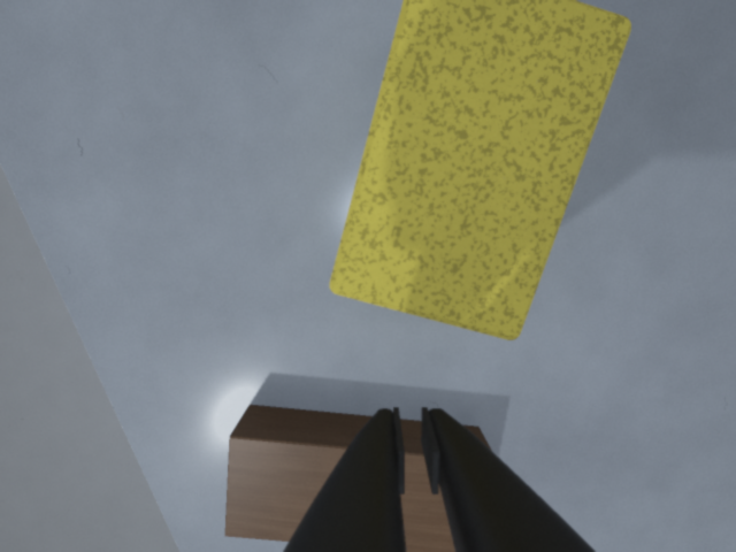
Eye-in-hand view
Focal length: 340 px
teleop check: sideways distance from claw to the sponge @ (475, 156)?

0.019 metres right

How far does the hand need to go straight ahead to be even with the block @ (299, 465)?

~0.030 metres

gripper cam: up or down to line up with the sponge @ (475, 156)?

up

What's the range from the camera to the sponge @ (475, 156)?

~0.097 metres

pointing at the block @ (299, 465): required horizontal and vertical move

0.039 metres left; 0.039 metres down

would 0.03 metres of forward travel leave the gripper short of pixel (101, 307)

yes

